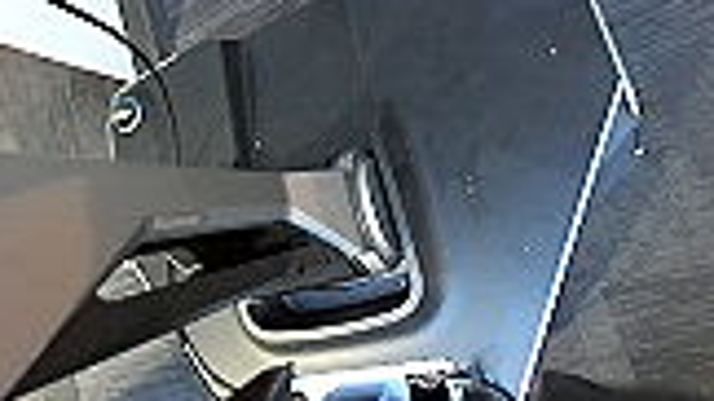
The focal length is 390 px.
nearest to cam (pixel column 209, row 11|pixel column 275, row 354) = pixel column 275, row 354
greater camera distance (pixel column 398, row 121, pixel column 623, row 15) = pixel column 623, row 15
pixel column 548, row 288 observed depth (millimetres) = 364
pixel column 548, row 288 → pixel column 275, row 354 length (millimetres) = 306
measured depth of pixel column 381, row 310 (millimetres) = 411
